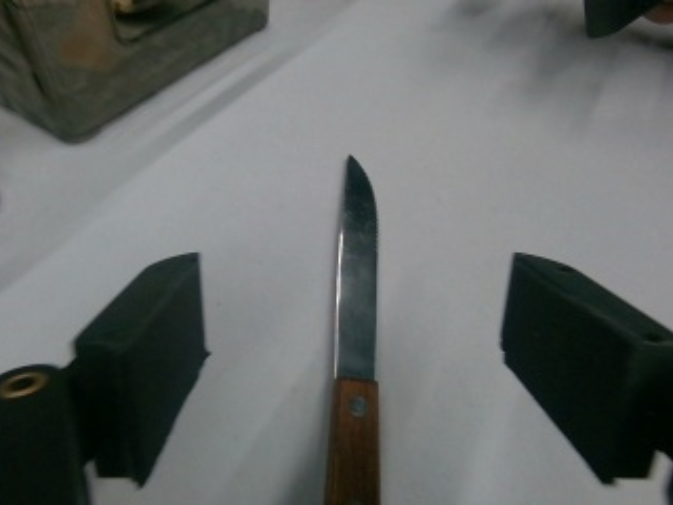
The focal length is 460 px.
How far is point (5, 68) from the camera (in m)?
0.181
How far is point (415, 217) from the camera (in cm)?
19.2
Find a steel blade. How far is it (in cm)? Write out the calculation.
Pixel: (358, 232)
Opposite edges: (338, 268), (376, 269)
Size in the image = sqrt((376 - 338)**2 + (269 - 268)**2) = 38 px
True size ~ 1.4 cm
Depth = focal length * true size / size in the image = 460 * 1.4 / 38 = 16.9 cm
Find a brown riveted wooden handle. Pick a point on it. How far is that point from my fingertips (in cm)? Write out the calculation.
Where the fingertips would meet: pixel (352, 283), depth ~ 11.4 cm
Brown riveted wooden handle: pixel (352, 470), depth ~ 11.8 cm
Ahead = object depth - fingertip depth = 11.8 - 11.4 = 0.4 cm
Right of the fingertips ~ 0.0 cm
Down from the fingertips ~ 4.9 cm
Straight-line distance = sqrt(ahead**2 + right**2 + down**2) = sqrt(0.4**2 + 0.0**2 + 4.9**2) = 4.9 cm
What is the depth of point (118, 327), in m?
0.068
